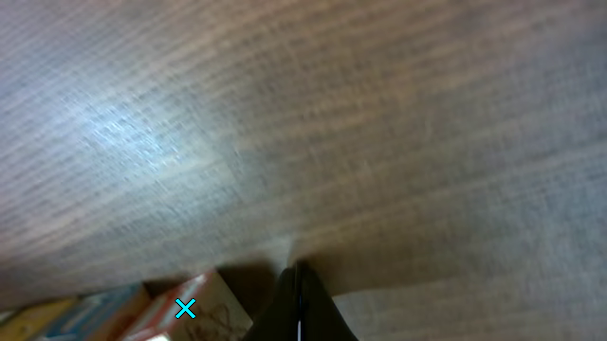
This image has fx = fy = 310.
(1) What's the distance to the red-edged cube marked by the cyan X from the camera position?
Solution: 8.5 cm
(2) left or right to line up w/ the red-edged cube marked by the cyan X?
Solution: Left
